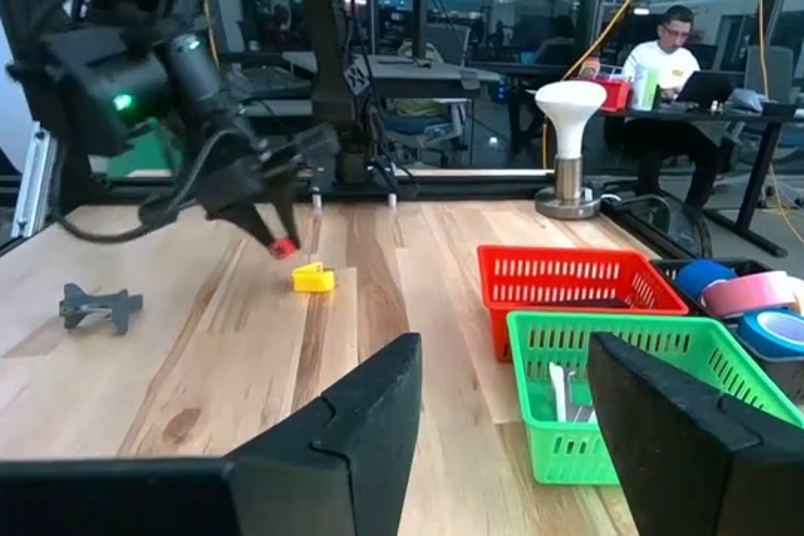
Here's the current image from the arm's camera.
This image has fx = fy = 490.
Which horizontal direction in the image must a gripper holding the yellow staple remover at (311, 279) go to deliver it to the dark grey remover at (101, 304), left or right?
(A) right (B) left
=> (B) left
Printed on a clear overhead transparency and flipped over, which side of the yellow staple remover at (311, 279) would the dark grey remover at (101, 304) show up on, right or left?
(A) right (B) left
=> (A) right
